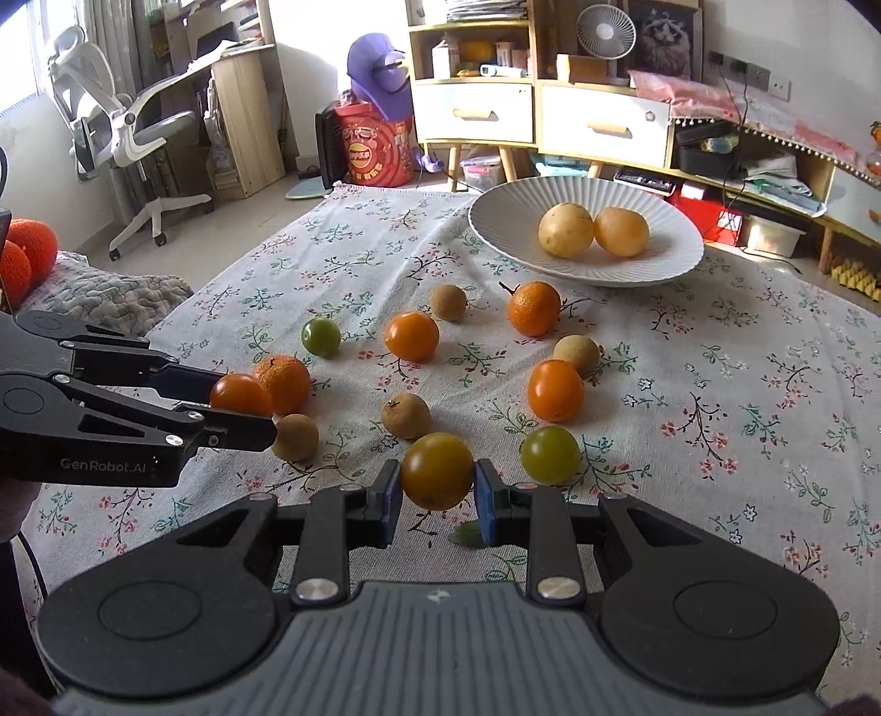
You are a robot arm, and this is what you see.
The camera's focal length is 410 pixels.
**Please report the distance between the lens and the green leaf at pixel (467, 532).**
approximately 18.2 cm

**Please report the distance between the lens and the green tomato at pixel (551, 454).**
approximately 18.6 cm

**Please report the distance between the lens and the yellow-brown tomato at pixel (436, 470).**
approximately 13.1 cm

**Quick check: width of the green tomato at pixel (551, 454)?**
approximately 3.1 cm

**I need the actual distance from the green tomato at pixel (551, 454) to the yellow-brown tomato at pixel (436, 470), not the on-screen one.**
approximately 7.7 cm

